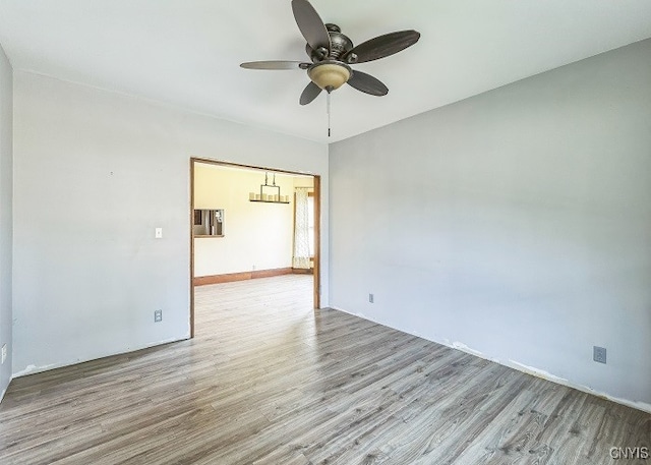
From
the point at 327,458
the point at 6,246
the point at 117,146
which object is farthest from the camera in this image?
the point at 117,146

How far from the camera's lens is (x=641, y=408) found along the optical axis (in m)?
1.98

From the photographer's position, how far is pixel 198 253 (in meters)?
6.08

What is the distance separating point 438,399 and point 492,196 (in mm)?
1845

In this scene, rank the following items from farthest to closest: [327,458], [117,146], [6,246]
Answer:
[117,146], [6,246], [327,458]

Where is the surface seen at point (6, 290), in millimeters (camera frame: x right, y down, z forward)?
(-2441, 444, 2170)

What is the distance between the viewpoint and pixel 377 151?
12.3 feet

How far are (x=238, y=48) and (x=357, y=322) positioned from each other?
129 inches

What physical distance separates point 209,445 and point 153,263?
78.6 inches

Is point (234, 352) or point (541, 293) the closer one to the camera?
point (541, 293)

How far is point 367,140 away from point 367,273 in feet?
5.96

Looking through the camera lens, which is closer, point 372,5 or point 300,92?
point 372,5

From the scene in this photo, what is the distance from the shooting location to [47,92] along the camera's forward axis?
2463 millimetres

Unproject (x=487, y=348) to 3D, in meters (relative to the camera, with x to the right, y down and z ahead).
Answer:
(1.58, 1.13, 2.75)

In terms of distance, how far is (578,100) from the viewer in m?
2.22

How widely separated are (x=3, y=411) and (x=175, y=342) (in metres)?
1.31

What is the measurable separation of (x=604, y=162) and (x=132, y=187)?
4118 mm

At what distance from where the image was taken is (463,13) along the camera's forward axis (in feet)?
5.66

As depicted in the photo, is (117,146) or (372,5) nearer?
(372,5)

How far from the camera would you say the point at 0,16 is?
1.75 metres

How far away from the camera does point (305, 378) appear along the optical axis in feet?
7.90

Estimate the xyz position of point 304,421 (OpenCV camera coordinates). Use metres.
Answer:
(-0.14, 1.25, 1.87)

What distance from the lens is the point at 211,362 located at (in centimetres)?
268
